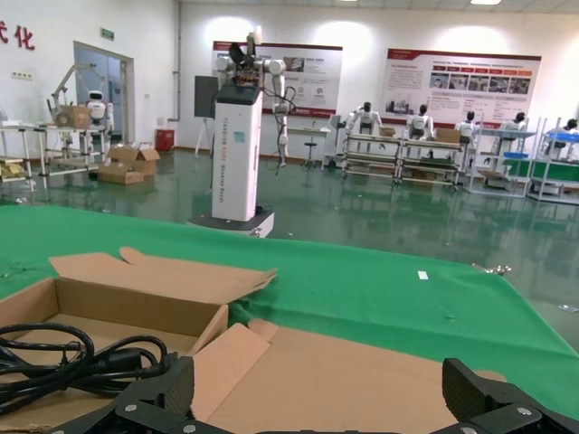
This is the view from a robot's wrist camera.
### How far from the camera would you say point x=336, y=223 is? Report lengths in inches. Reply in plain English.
The range from the camera to point x=336, y=223 is 144.3 in.

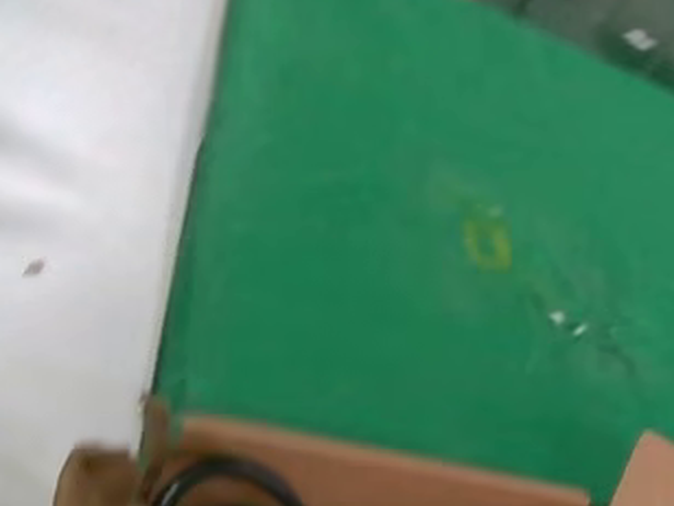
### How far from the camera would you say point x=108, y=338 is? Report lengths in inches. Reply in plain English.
The range from the camera to point x=108, y=338 is 14.8 in.

